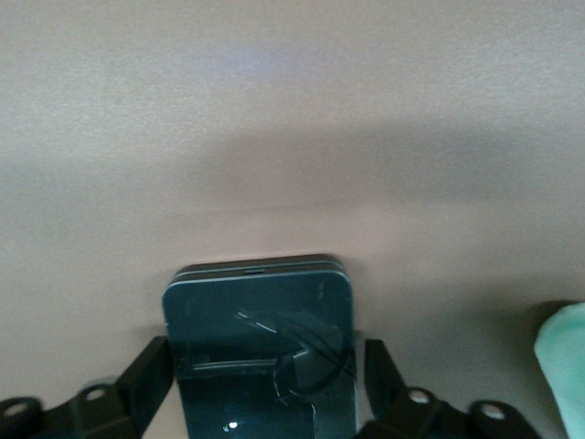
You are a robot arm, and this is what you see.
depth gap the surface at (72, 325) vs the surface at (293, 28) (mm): 26
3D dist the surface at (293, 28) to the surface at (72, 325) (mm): 154
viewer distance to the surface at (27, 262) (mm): 147
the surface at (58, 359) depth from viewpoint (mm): 158
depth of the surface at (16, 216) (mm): 143
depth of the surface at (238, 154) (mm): 138
